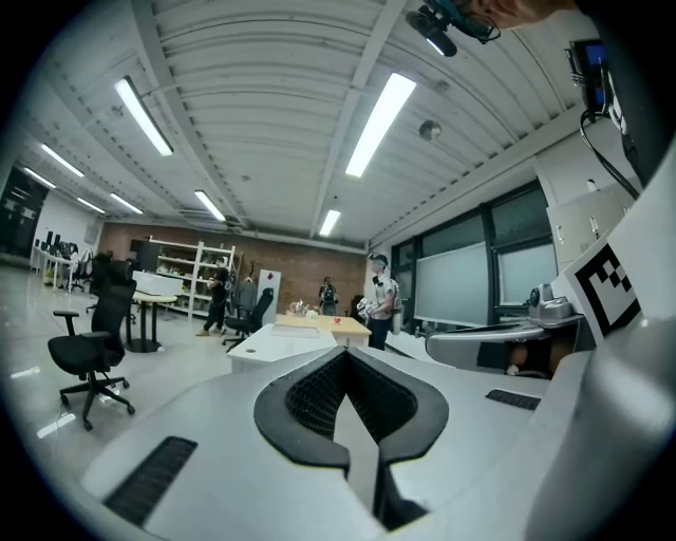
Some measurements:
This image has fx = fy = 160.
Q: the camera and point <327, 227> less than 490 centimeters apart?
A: Yes.
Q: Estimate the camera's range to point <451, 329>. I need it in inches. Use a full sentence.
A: Relative to the camera, point <451, 329> sits at a depth of 88.6 inches.
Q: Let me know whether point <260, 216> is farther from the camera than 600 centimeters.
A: No.
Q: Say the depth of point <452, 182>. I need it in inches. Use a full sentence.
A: The z-distance from the camera to point <452, 182> is 77.4 inches.
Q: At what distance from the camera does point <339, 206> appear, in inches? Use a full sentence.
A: Seen from the camera, point <339, 206> lies at a depth of 124.1 inches.
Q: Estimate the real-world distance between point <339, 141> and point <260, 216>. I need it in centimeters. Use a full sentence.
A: The 3D distance between point <339, 141> and point <260, 216> comes to 316.1 centimeters.
